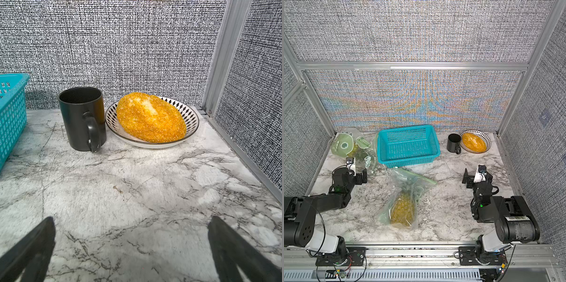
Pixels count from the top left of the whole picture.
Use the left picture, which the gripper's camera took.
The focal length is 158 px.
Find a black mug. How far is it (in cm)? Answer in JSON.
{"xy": [81, 117], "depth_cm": 27.8}
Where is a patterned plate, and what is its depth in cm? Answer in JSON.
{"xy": [191, 117], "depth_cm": 36.6}
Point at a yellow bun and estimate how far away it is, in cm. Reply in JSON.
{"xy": [150, 117], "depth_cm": 30.5}
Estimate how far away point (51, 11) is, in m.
0.384
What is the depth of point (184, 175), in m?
0.271
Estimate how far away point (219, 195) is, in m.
0.241
